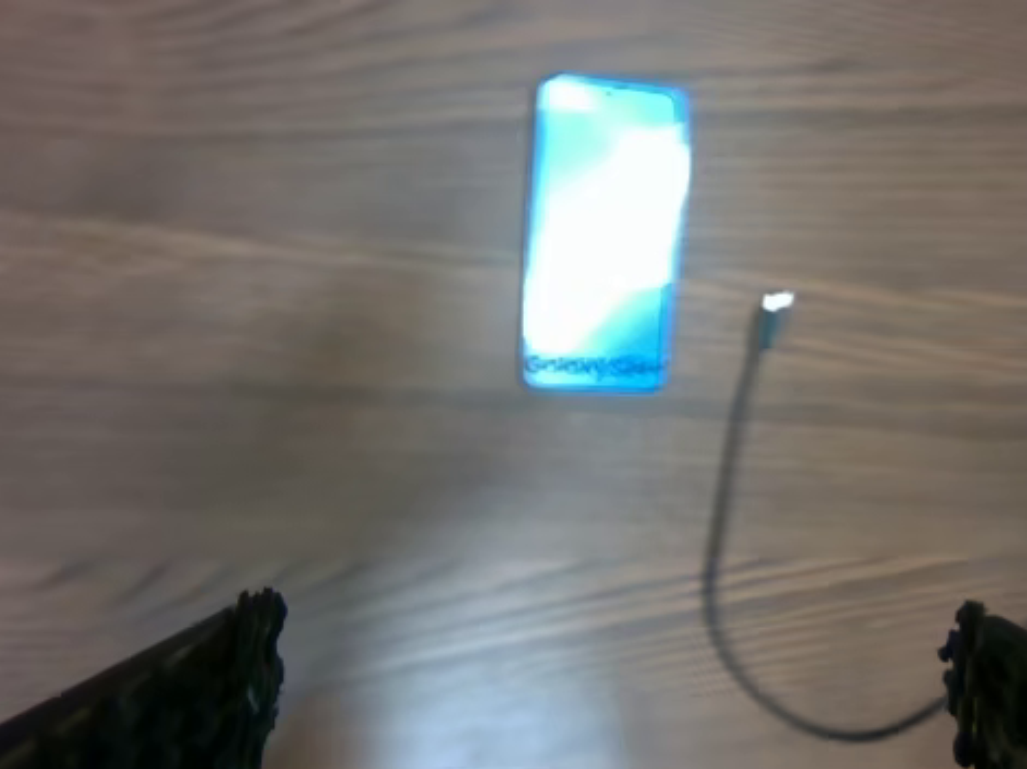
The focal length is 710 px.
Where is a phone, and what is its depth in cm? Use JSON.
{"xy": [611, 140], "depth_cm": 35.7}
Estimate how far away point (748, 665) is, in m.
0.423
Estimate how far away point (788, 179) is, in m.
0.387
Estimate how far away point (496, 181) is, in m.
0.355
